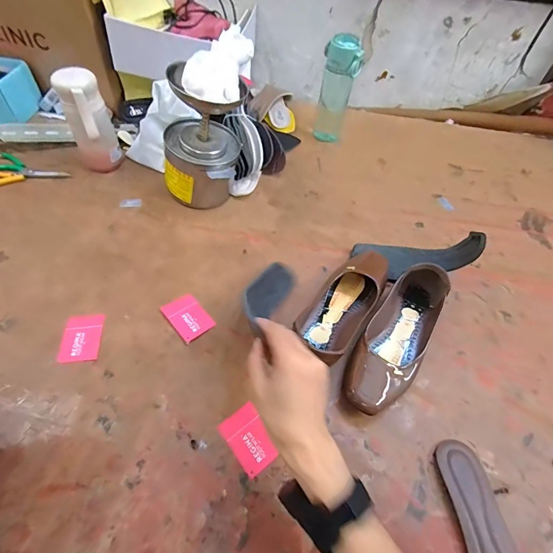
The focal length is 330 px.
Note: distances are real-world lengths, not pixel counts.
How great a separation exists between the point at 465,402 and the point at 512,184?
61.4 centimetres

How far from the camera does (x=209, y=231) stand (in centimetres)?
61.2

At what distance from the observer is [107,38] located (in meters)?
0.65

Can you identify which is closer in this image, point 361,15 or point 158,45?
point 158,45

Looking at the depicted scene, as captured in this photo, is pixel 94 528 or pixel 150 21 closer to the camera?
pixel 94 528

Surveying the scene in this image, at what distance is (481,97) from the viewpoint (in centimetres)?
88.6

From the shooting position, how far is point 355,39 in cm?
67.4

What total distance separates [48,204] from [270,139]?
1.481 feet

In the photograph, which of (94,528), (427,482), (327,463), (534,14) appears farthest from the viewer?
(534,14)

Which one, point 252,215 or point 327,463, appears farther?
point 252,215

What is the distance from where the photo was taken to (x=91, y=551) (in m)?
0.34

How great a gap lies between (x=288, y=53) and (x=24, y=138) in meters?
0.67

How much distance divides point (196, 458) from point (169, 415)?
6.2 cm

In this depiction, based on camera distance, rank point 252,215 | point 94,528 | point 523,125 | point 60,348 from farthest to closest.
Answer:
point 523,125 > point 252,215 > point 60,348 > point 94,528

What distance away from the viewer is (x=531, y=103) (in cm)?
84.3

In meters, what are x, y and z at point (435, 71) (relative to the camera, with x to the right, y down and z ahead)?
(0.416, -0.538, 0.862)

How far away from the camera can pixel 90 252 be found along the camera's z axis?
56.5 cm

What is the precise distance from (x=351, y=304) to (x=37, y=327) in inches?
18.64

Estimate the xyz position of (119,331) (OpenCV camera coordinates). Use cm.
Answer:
(-23.2, 8.1, 48.5)

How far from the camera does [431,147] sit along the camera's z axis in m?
0.85

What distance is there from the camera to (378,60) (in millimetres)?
855

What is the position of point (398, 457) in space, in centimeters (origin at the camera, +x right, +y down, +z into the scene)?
(15.3, 22.7, 41.2)

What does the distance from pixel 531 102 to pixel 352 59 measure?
0.52 m
